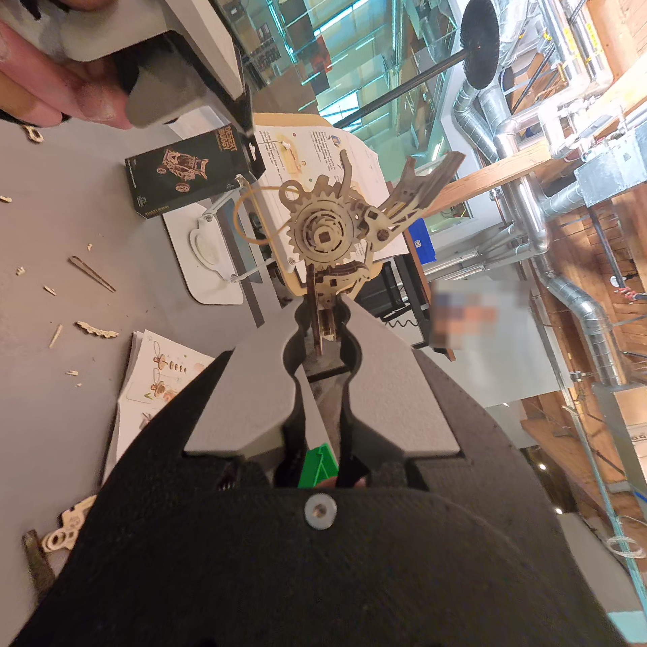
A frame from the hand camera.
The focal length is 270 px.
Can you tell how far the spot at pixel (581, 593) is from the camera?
4 centimetres
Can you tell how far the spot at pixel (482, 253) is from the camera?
408 centimetres
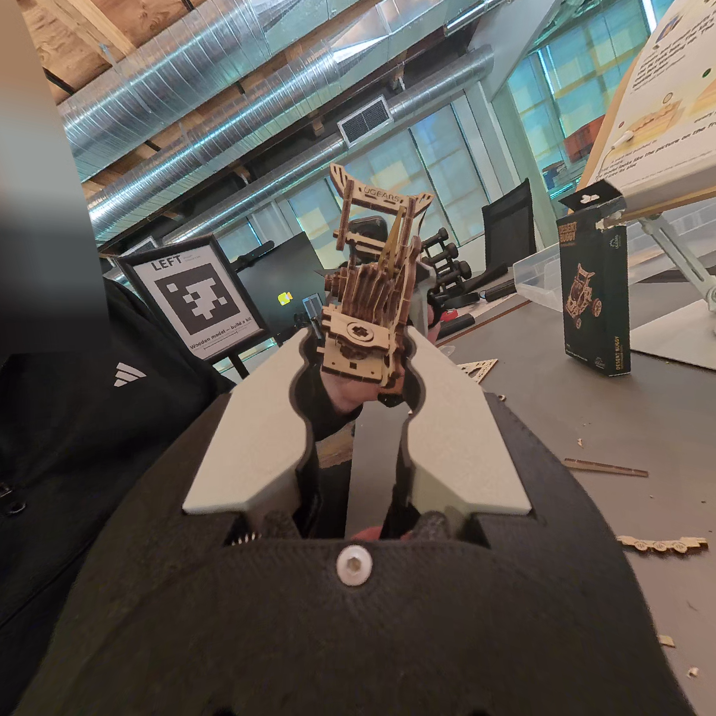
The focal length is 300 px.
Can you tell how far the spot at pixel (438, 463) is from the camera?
7 centimetres
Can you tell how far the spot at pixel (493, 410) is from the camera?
9 centimetres
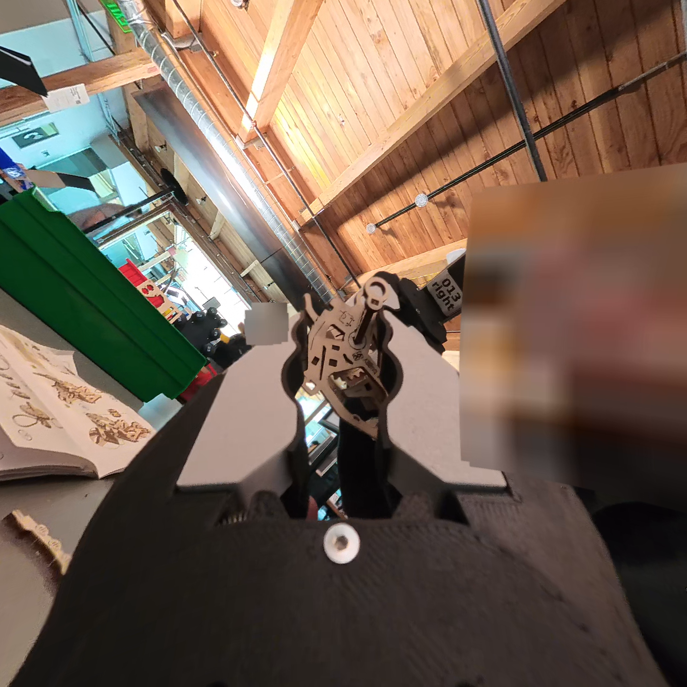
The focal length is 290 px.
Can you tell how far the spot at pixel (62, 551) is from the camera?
12 centimetres
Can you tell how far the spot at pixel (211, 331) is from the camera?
182 centimetres
